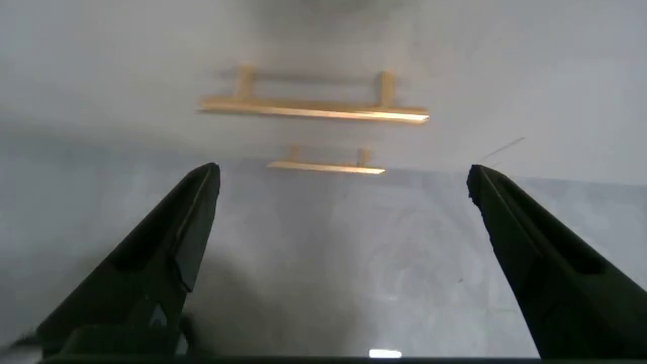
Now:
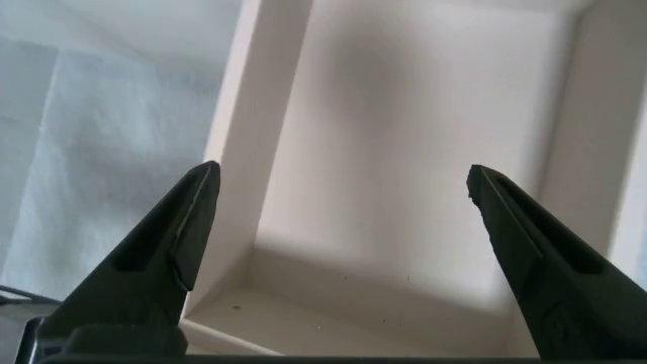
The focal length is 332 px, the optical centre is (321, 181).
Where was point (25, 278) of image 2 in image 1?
out of view
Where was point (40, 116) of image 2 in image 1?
out of view
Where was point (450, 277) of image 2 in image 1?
out of view
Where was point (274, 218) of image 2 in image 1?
out of view
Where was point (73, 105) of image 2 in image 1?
out of view
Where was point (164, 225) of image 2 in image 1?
on the gripper
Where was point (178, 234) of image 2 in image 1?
on the gripper
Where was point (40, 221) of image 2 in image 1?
out of view
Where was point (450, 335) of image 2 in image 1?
out of view
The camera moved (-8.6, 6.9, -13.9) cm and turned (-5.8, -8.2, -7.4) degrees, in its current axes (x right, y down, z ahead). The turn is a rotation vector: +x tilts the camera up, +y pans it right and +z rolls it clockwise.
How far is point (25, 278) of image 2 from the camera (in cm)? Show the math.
In image 1: out of view, so can't triangulate
Estimated depth: about 95.8 cm
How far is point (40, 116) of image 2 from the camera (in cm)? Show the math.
In image 1: out of view, so can't triangulate
Estimated depth: about 91.6 cm
